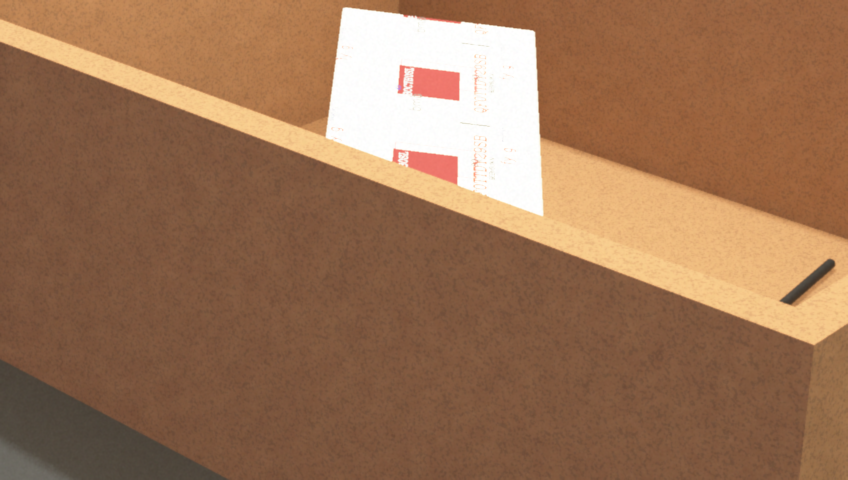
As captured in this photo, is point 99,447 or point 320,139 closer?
point 320,139

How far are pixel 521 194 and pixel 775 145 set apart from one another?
0.220 metres

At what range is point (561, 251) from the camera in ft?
1.620

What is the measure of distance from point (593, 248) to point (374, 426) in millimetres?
102

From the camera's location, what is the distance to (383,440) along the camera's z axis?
0.563 meters

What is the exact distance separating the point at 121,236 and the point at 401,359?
11.8cm

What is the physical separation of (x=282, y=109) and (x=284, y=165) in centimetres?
31.8

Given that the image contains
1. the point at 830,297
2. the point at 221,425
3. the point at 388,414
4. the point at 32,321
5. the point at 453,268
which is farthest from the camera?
the point at 32,321

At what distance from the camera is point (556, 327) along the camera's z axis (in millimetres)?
503

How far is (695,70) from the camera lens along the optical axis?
807 millimetres

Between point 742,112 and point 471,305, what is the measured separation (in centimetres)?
30.7

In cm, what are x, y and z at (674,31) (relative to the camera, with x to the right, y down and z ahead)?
(10.2, -8.5, 80.8)

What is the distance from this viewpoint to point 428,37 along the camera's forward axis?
0.681 meters

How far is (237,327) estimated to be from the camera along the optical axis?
592mm

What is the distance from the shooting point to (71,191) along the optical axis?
24.71 inches

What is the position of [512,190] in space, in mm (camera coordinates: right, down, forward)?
(27, -15, 604)

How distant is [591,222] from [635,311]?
31.1cm

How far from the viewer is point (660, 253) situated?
30.22 inches

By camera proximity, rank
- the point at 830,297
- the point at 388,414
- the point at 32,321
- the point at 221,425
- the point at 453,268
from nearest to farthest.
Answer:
the point at 830,297
the point at 453,268
the point at 388,414
the point at 221,425
the point at 32,321

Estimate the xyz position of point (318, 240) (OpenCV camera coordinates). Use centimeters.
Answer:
(-3.0, 0.0, 55.5)

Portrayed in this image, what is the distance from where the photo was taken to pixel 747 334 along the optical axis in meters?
0.462

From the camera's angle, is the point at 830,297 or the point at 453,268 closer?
the point at 830,297
